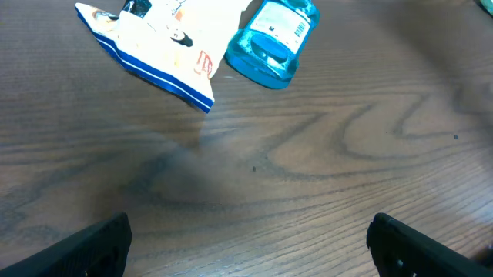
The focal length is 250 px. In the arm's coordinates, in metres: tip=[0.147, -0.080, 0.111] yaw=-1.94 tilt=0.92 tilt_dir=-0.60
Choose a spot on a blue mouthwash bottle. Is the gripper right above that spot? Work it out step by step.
Blue mouthwash bottle: at (266, 45)
Going straight down, the gripper lands at: (203, 241)
Error right in the image ≈ 0.044 m
Error up in the image ≈ 0.189 m
Image right, in the arm's axes = (cos(yaw), sin(yaw)) = (cos(-1.94), sin(-1.94)) = (-0.361, -0.933)
Image up, in the arm's axes = (-sin(yaw), cos(yaw)) = (0.933, -0.361)
Move = error right · image right + error up · image up = 0.044 · (-0.361, -0.933) + 0.189 · (0.933, -0.361) = (0.160, -0.109) m
Goal = tip + move = (0.147, -0.080) + (0.160, -0.109) = (0.307, -0.189) m
Length of the move = √(0.160² + (-0.109)²) = 0.194 m
Lined up (within 0.02 m)? 0.194 ≥ 0.02, so no
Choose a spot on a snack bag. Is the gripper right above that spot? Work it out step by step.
Snack bag: at (166, 38)
Going straight down, the gripper lands at: (203, 241)
Error right in the image ≈ -0.050 m
Error up in the image ≈ 0.152 m
Image right, in the arm's axes = (cos(yaw), sin(yaw)) = (cos(-1.94), sin(-1.94)) = (-0.361, -0.933)
Image up, in the arm's axes = (-sin(yaw), cos(yaw)) = (0.933, -0.361)
Move = error right · image right + error up · image up = -0.050 · (-0.361, -0.933) + 0.152 · (0.933, -0.361) = (0.160, -0.008) m
Goal = tip + move = (0.147, -0.080) + (0.160, -0.008) = (0.307, -0.088) m
Length of the move = √(0.160² + (-0.008)²) = 0.160 m
Lined up (within 0.02 m)? 0.160 ≥ 0.02, so no
